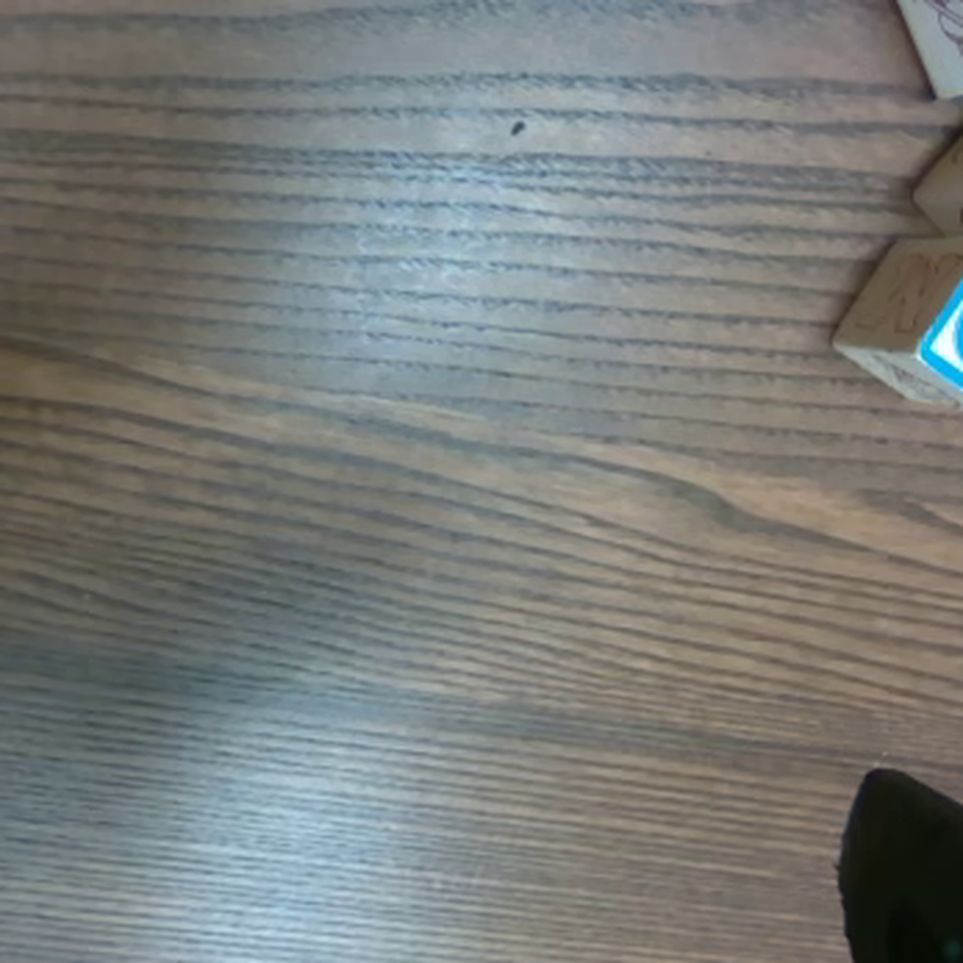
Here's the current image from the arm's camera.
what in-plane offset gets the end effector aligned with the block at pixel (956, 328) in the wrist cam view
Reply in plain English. That's 12.9 centimeters to the right and 2.1 centimeters up.
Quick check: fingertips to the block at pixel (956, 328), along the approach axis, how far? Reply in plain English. 11.9 centimeters forward.
